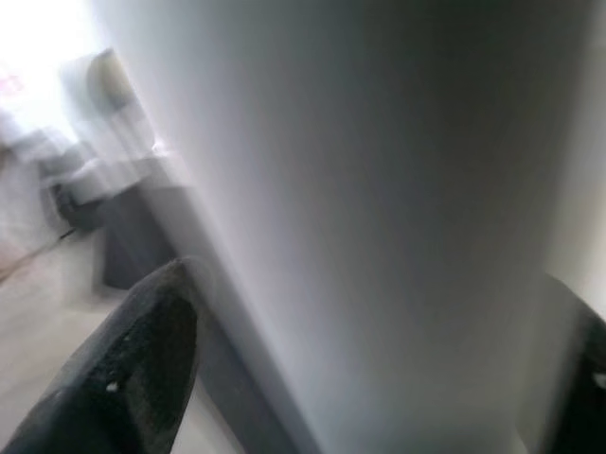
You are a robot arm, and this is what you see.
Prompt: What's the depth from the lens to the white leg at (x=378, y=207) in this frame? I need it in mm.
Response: Around 65 mm

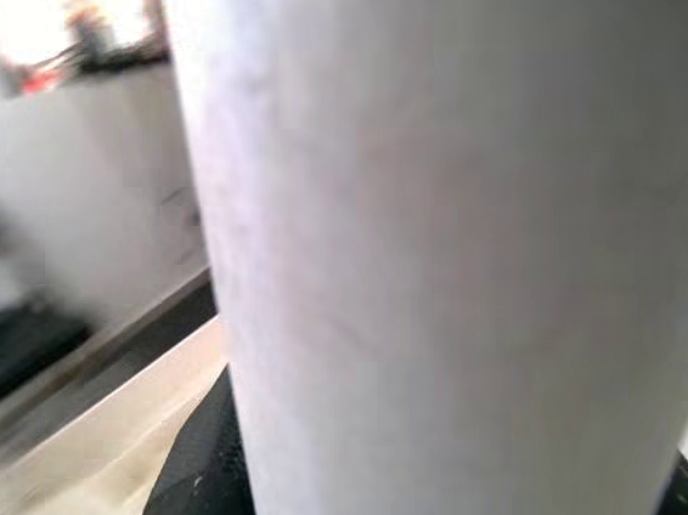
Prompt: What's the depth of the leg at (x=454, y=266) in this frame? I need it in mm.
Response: Around 46 mm

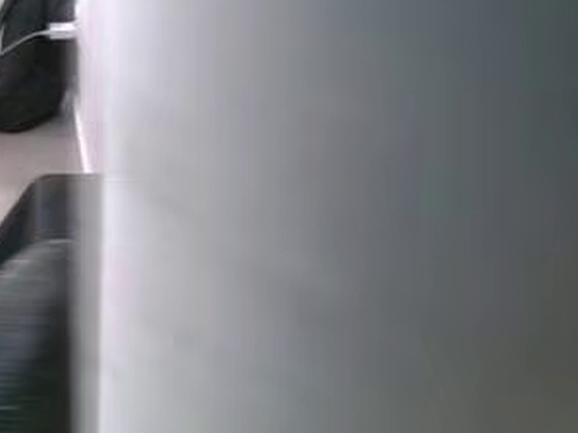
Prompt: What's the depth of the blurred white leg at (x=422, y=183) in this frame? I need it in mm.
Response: Around 62 mm

